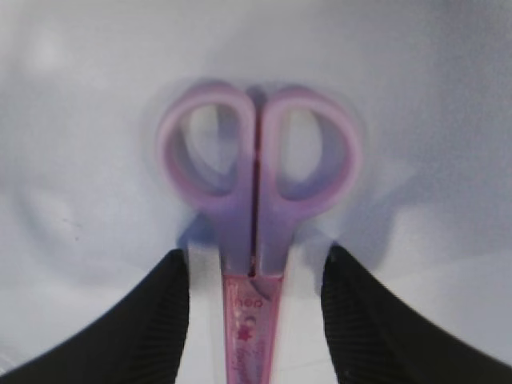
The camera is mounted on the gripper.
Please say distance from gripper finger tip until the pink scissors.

1.7 cm

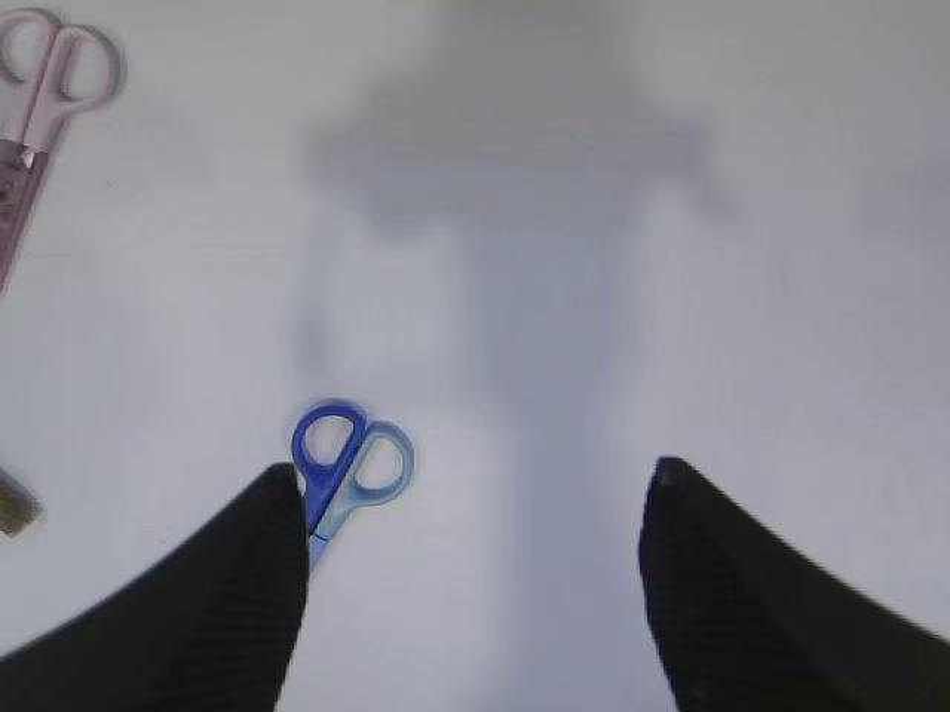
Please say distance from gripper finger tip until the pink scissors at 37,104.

28.2 cm

